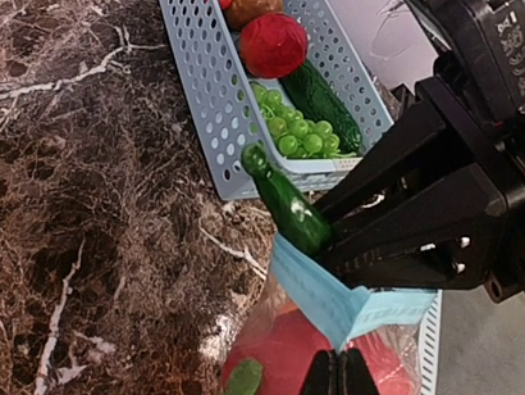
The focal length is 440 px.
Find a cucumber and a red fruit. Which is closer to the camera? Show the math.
Cucumber: at (306, 86), depth ≈ 49.5 cm
Red fruit: at (272, 40), depth ≈ 43.8 cm
Comparison: 43.8 < 49.5
Closer: red fruit
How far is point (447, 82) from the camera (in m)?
0.18
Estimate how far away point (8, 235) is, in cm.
20.9
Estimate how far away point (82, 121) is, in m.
0.29
